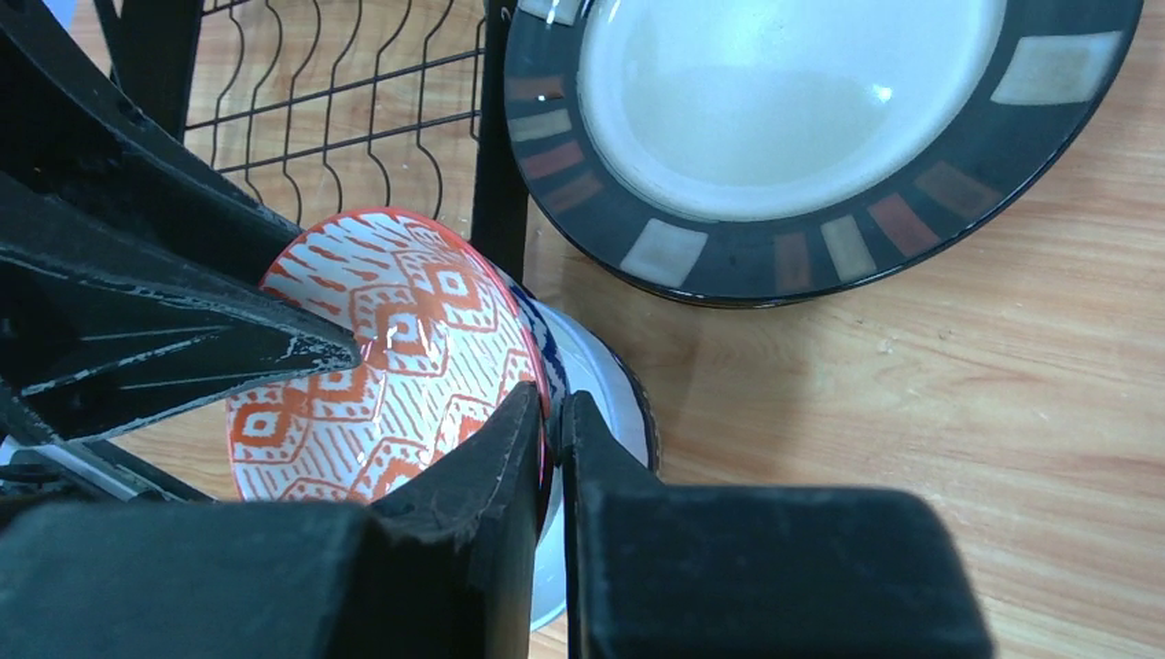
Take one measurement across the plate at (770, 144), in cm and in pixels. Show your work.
Real size ≈ 19.1 cm
Edge pixels: (515, 153), (1059, 153)
Size in pixels = 1059 − 515 = 544 px
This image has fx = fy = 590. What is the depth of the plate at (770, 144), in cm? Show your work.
Depth = focal length × real size ÷ size in pixels = 590 × 19.1 ÷ 544 = 20.7 cm
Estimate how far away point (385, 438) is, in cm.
19.8
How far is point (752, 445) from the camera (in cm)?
25.6
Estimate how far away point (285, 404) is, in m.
0.19
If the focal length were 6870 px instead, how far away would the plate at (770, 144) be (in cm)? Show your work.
Depth = focal length × real size ÷ size in pixels = 6870 × 19.1 ÷ 544 = 241.2 cm
